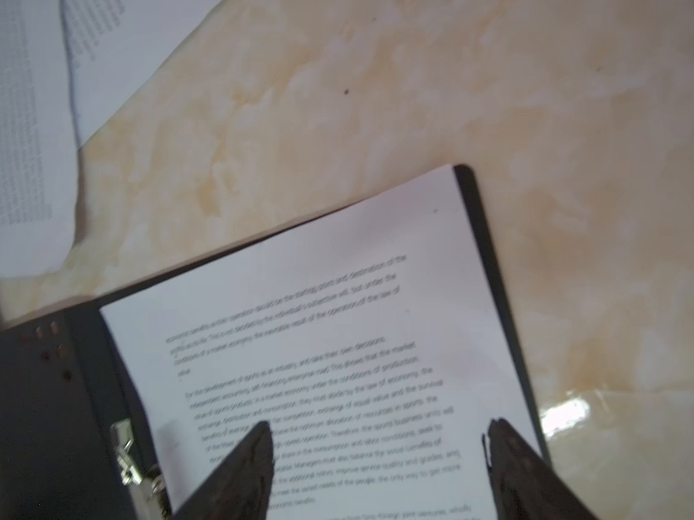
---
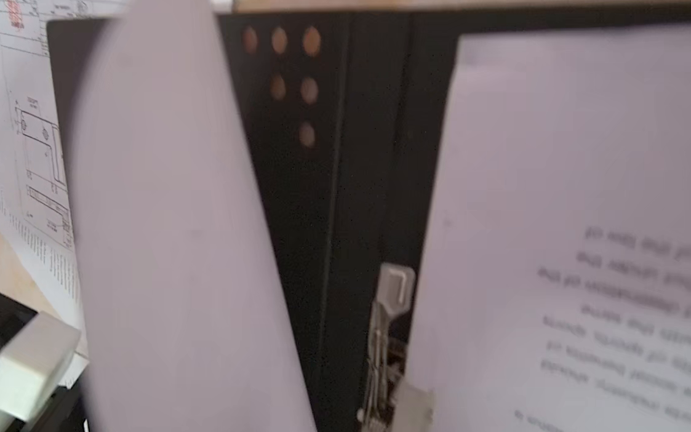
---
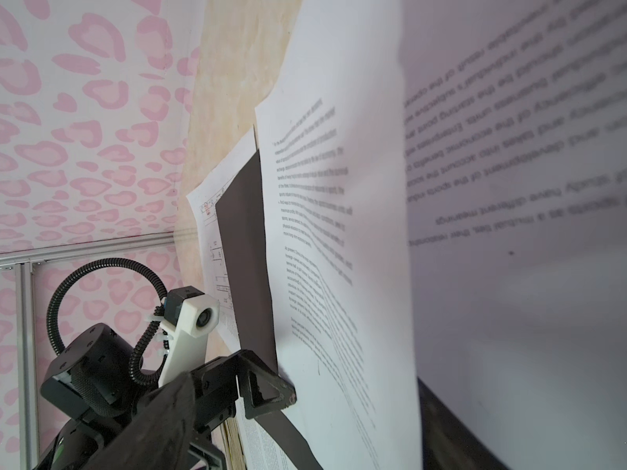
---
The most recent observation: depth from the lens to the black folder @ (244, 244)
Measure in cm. 31.8 cm
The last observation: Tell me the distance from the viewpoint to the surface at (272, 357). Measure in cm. 29.7 cm
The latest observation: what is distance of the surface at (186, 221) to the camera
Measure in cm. 61.6 cm
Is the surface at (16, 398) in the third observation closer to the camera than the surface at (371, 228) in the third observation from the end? no
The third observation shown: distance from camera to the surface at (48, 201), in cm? 55.7 cm
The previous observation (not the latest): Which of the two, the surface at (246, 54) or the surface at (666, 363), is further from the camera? the surface at (246, 54)
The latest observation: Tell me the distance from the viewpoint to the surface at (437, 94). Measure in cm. 11.2 cm
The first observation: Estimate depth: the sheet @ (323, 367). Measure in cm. 15.9 cm
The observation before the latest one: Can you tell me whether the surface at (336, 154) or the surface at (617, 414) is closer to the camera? the surface at (617, 414)
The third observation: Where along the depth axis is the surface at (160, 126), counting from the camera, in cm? 49.9 cm
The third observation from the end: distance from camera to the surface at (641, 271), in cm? 11.3 cm
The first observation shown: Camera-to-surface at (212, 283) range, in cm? 17.9 cm
